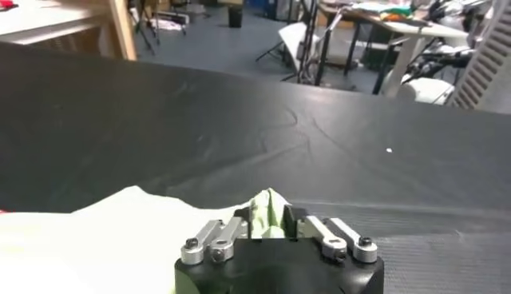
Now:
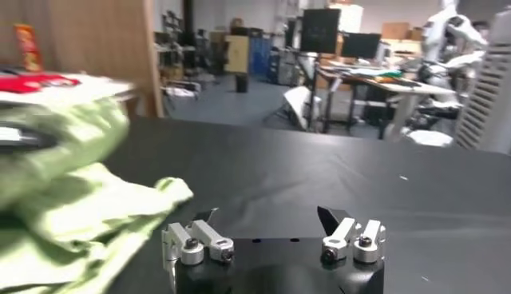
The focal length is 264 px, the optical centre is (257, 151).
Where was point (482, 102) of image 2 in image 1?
[498, 48]
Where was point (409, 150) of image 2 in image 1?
[402, 110]
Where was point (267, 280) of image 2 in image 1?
on the gripper
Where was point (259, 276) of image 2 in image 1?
on the gripper
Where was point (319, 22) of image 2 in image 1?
out of view
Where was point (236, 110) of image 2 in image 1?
[227, 48]
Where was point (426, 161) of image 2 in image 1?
[423, 126]
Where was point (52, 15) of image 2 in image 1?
out of view
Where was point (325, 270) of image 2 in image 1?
on the gripper
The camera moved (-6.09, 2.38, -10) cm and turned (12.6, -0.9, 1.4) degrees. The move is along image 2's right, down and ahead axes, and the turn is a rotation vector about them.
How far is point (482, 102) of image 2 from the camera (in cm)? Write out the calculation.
Same point in image 1: (498, 48)
Lens distortion: small
Corrected for the turn = (498, 48) rotated by (-12.6, 0.9, -1.4) degrees = (489, 104)
Shift in x = 489 - 482 = 7 px, too small to triangulate
Depth: about 93.2 cm
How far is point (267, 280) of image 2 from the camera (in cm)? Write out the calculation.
Same point in image 1: it moves with the camera, so can't triangulate
Depth: about 12.8 cm
